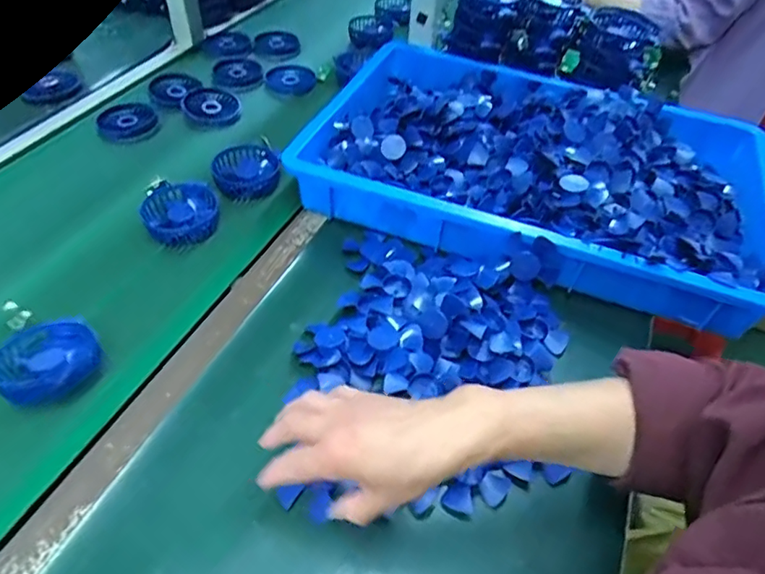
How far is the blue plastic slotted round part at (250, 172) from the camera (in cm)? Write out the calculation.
Endpoints: (211, 169), (281, 169)
Actual size ≈ 9.7 cm
Size in pixels = 281 − 211 = 70 px
Focal length ≈ 540 px
Depth = focal length × actual size ÷ size in pixels = 540 × 9.7 ÷ 70 = 74.8 cm
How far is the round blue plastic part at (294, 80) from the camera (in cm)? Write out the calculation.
Endpoints: (264, 80), (317, 80)
Actual size ≈ 9.2 cm
Size in pixels = 317 − 264 = 53 px
Depth = focal length × actual size ÷ size in pixels = 540 × 9.2 ÷ 53 = 93.7 cm
